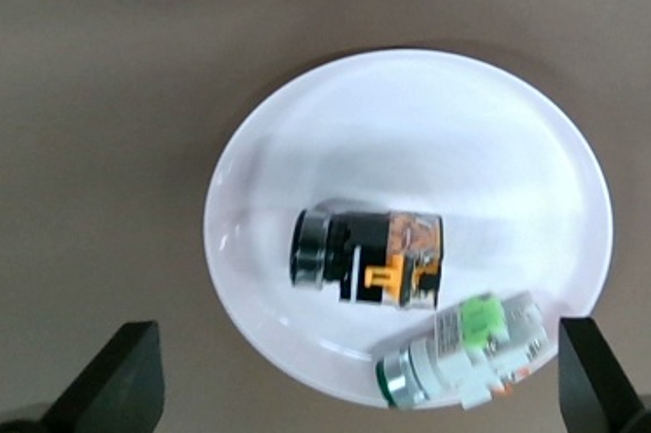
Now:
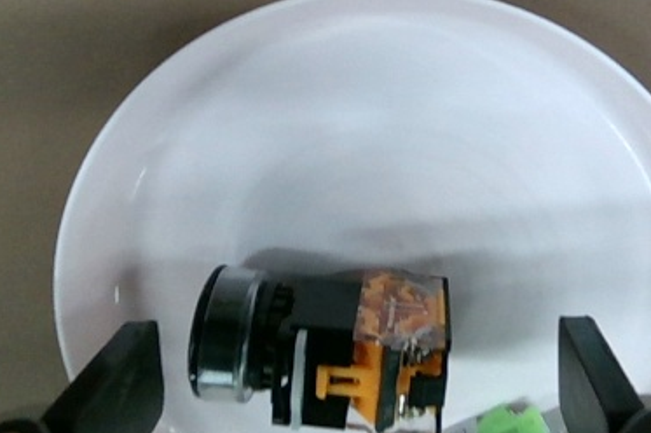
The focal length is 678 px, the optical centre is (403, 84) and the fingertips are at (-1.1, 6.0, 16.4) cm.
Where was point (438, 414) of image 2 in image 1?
[436, 295]
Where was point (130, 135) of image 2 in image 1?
[251, 131]
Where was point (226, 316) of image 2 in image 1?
[311, 239]
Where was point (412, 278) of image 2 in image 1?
[420, 218]
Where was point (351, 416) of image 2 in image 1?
[384, 296]
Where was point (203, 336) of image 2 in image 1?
[298, 250]
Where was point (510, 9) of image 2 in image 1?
[487, 66]
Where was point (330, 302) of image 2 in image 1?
[372, 232]
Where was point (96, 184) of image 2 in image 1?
[230, 159]
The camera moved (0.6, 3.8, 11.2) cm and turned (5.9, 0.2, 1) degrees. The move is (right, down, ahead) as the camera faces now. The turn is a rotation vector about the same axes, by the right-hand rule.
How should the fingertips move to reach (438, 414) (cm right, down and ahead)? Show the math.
In image 1: (436, 295)
Lens distortion: small
Corrected for the turn = (436, 295) rotated by (-5.9, -0.2, -1) degrees = (439, 374)
Parallax in y = 374 − 414 = -40 px
Pixels from centre = 374 − 84 = 290 px
Depth = (focal length × move down − pixels from centre × move ahead) / parallax = (678 × 3.8 − 290 × 11.2) / (-40) = (2576.4 − 3248) / (-40) = -671.6 / (-40) = 16.8 cm
Right of the camera = (x − centre x) × depth / focal length = (438 − 403) × 16.8 / 678 = 0.9 cm
Down from the camera = (y − centre y) × depth / focal length = (414 − 84) × 16.8 / 678 = 8.2 cm
Offset = (right, down, depth) − fingertips = (0.9, 8.2, 16.8) − (-1.1, 6.0, 16.4) = (2.0, 2.2, 0.4) cm
Would closing now pinch that exact spot? no
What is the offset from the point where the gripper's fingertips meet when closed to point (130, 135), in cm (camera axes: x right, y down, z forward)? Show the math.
In image 1: (251, 131)
Lens distortion: small
Corrected for the turn = (251, 131) rotated by (-5.9, -0.2, -1) degrees = (248, 205)
Parallax in x = 248 − 130 = 118 px
Pixels from centre = 248 − 403 = -155 px
Depth = (focal length × move right − pixels from centre × move ahead) / parallax = (678 × 0.6 − (-155) × 11.2) / 118 = (406.8 − (-1736)) / 118 = 2142.8 / 118 = 18.2 cm
Right of the camera = (x − centre x) × depth / focal length = (130 − 403) × 18.2 / 678 = -7.3 cm
Down from the camera = (y − centre y) × depth / focal length = (135 − 84) × 18.2 / 678 = 1.4 cm
Offset = (right, down, depth) − fingertips = (-7.3, 1.4, 18.2) − (-1.1, 6.0, 16.4) = (-6.2, -4.6, 1.8) cm
Would closing now pinch that exact spot? no
